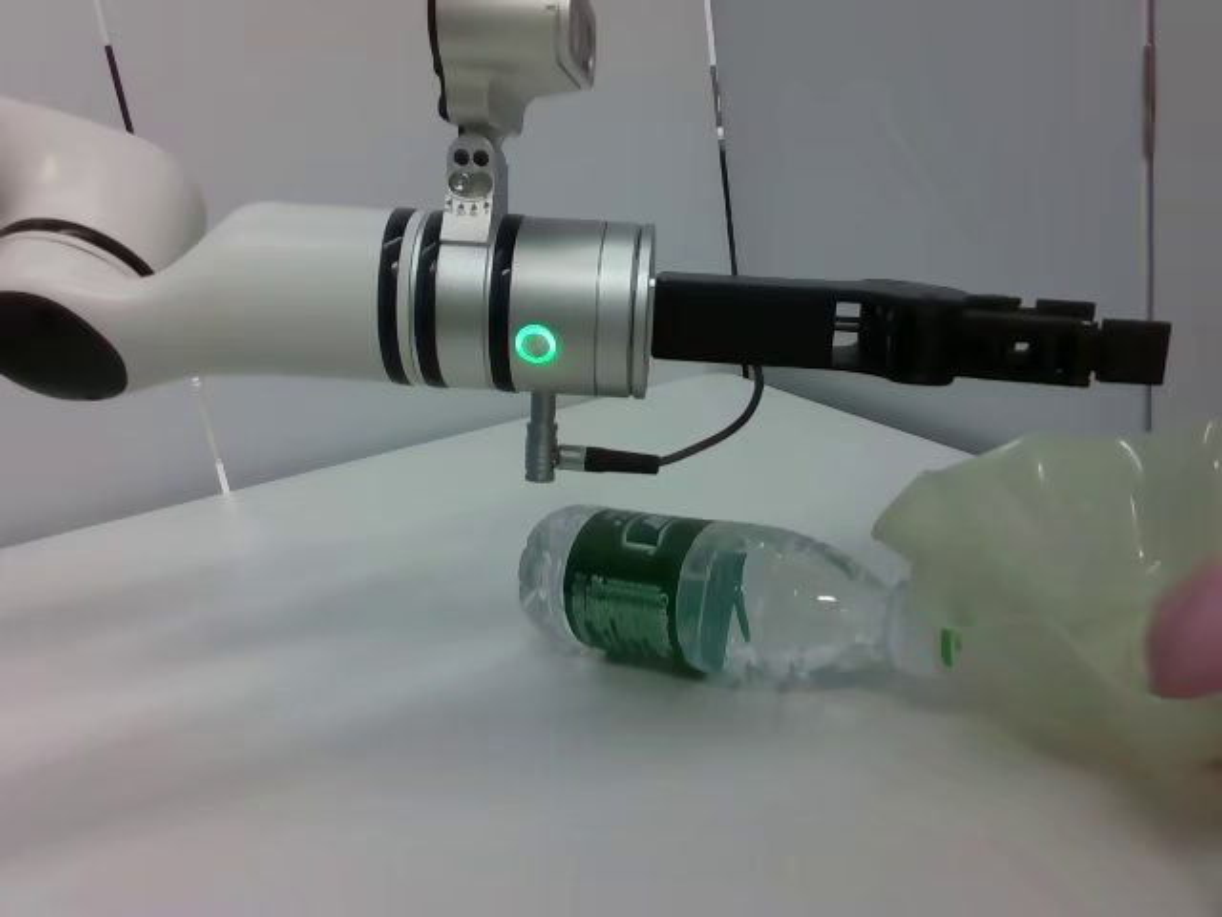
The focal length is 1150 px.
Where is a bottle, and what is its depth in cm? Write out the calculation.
Pixel: (694, 597)
Endpoints: (722, 675), (739, 525)
Size in the image = sqrt((739 - 722)**2 + (675 - 525)**2) = 151 px
Physical size ~ 5.8 cm
Distance = focal length * physical size / size in the image = 1150 * 5.8 / 151 = 44.2 cm
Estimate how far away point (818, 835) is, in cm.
36.4
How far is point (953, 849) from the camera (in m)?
0.350
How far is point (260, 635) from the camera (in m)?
0.562
